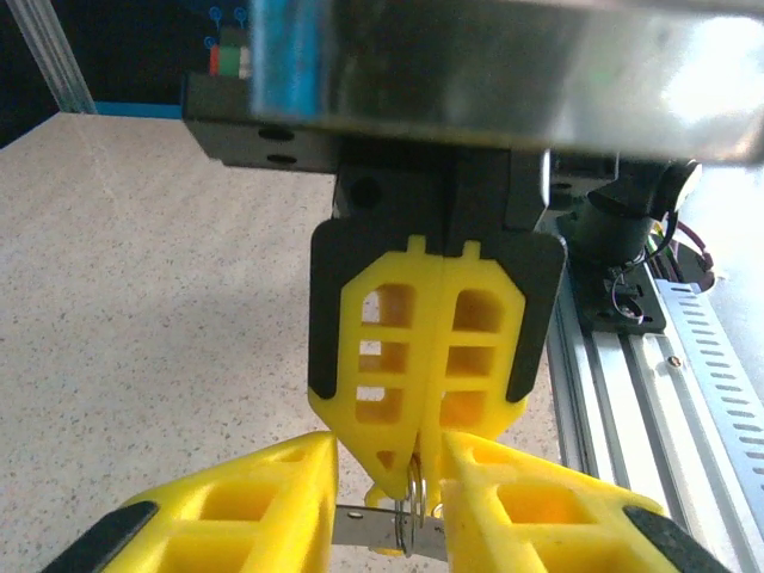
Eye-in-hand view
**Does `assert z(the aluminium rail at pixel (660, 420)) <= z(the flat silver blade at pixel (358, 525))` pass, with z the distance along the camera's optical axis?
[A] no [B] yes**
[A] no

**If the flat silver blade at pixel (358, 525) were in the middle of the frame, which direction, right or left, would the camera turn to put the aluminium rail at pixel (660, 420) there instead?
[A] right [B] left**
[A] right

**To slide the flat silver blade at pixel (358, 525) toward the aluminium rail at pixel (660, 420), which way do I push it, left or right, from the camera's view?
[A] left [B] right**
[B] right

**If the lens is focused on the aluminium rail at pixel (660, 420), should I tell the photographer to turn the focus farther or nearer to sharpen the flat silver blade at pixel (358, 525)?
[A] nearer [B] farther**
[A] nearer

